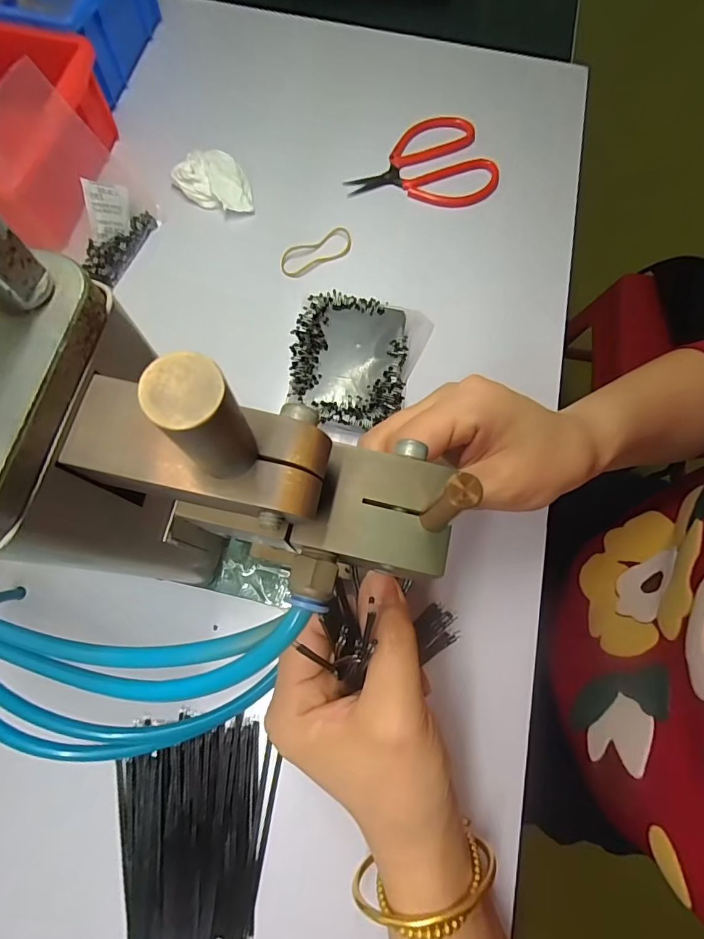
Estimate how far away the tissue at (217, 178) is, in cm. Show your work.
Edge pixels: (171, 183), (249, 183)
True size ≈ 5.7 cm
Apparent size = 249 − 171 = 78 px
Focal length ≈ 450 px
Depth = focal length × true size ÷ apparent size = 450 × 5.7 ÷ 78 = 32.9 cm
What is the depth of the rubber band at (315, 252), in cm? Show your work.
Edge pixels: (280, 268), (351, 238)
True size ≈ 5.6 cm
Apparent size = √((351 − 280)² + (268 − 238)²) = 77 px
Depth = focal length × true size ÷ apparent size = 450 × 5.6 ÷ 77 = 32.7 cm
